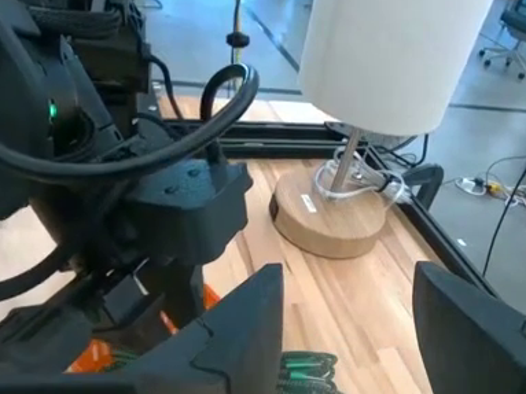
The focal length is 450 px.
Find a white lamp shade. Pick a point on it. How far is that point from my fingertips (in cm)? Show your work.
Where the fingertips would meet: pixel (353, 280), depth ~ 10.9 cm
White lamp shade: pixel (400, 3), depth ~ 35.2 cm
Forward = object depth - fingertip depth = 35.2 - 10.9 = 24.3 cm
Right of the fingertips ~ 6.1 cm
Down from the fingertips ~ -17.8 cm
Total distance = sqrt(forward**2 + right**2 + down**2) = sqrt(24.3**2 + 6.1**2 + (-17.8)**2) = 30.7 cm
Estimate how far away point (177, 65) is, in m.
2.92
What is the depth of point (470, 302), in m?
0.08
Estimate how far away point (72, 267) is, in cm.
20.8
